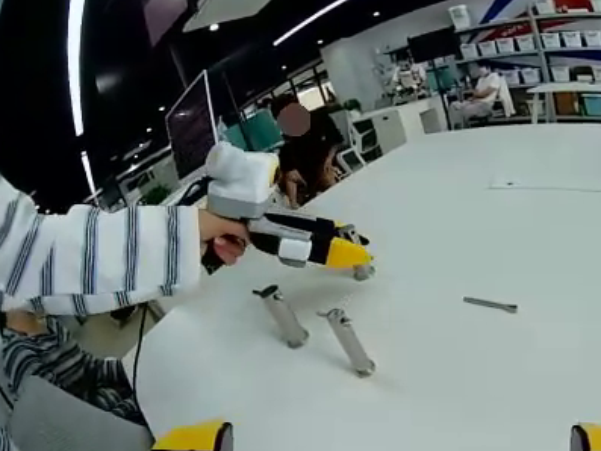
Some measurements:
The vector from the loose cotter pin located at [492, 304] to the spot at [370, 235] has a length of 0.254 m.
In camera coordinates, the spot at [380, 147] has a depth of 3.564 m.
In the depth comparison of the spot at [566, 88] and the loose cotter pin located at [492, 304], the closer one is the loose cotter pin located at [492, 304].
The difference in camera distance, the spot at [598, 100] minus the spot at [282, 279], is 2.253 m.
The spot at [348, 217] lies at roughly 0.585 m from the camera.
